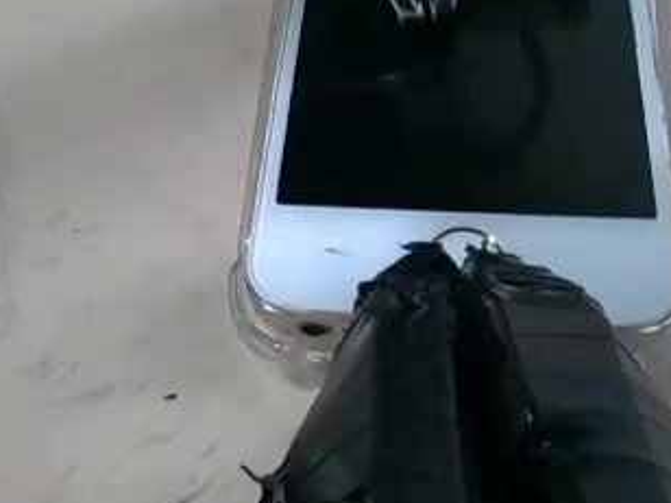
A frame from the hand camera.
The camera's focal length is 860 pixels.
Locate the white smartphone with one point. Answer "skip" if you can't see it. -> (465, 27)
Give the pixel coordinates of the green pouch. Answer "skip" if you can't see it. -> skip
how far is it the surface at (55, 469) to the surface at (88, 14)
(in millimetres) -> 71
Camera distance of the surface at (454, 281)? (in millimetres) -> 91
